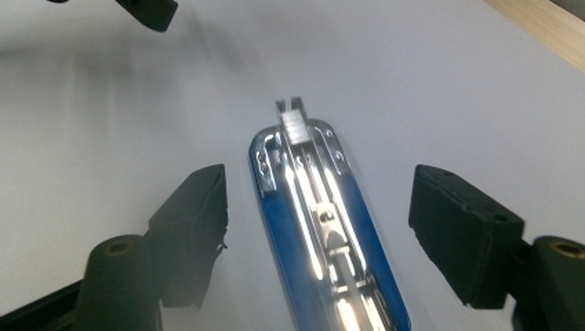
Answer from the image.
Question: what's the real distance the stapler at pixel (324, 228) to the point at (582, 131)
Measure in centimetres.
Answer: 19.3cm

Question: What distance separates the stapler at pixel (324, 228) from the camera (centimetres)?
Answer: 13.6cm

Question: What depth does the camera see the point at (20, 101) at (centimetres)?
Answer: 24.0cm

